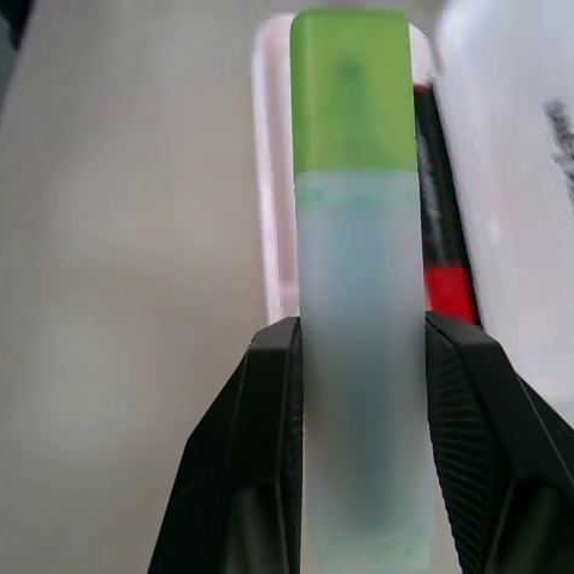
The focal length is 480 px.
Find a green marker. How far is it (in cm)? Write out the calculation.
Position in the image: (371, 487)
Opposite edges: (301, 294), (423, 289)
Size in pixels = sqrt((423 - 301)^2 + (294 - 289)^2) = 122 px
Real size ≈ 2.4 cm
Depth = focal length * real size / size in pixels = 480 * 2.4 / 122 = 9.4 cm
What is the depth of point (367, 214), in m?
0.091
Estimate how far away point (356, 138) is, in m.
0.092
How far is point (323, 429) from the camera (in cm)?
9.0
